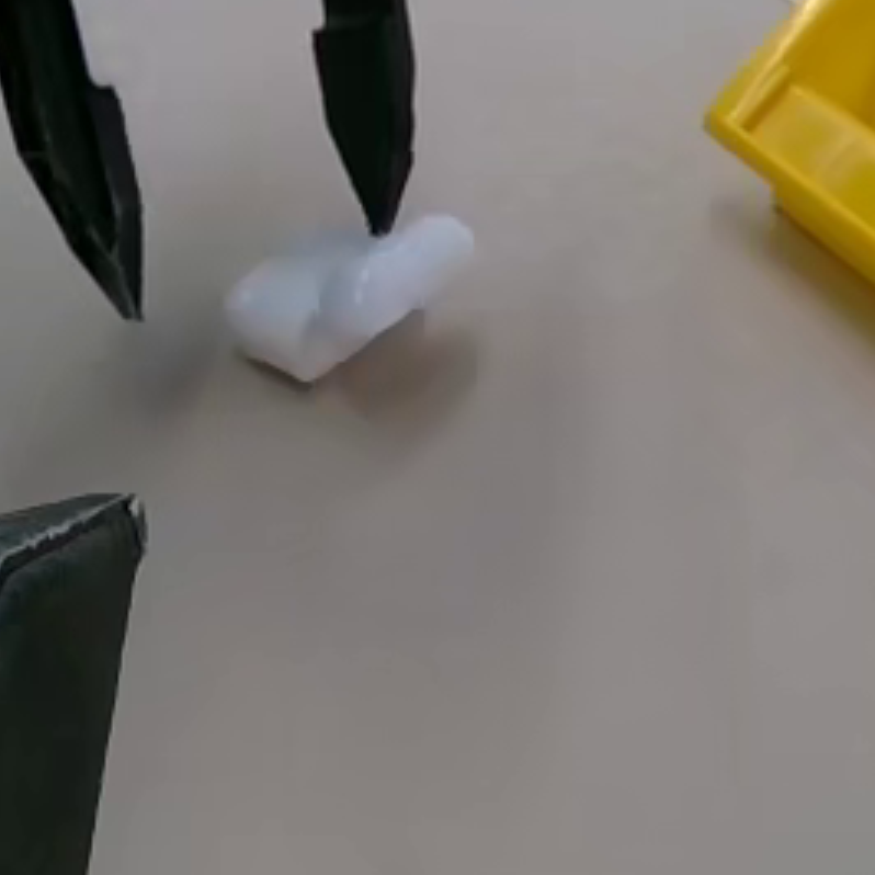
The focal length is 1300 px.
Do you know how wide the object located at (356, 294) is? Tell me briefly.
Around 0.026 meters across.
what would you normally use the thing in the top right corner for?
it's normally used for storing or sorting small items.
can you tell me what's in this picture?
dark gripper fingers are over a plain greyish surface with a small, glossy white object on it and part of a yellow plastic bin in the top right corner.
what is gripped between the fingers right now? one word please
nothing
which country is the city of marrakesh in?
morocco
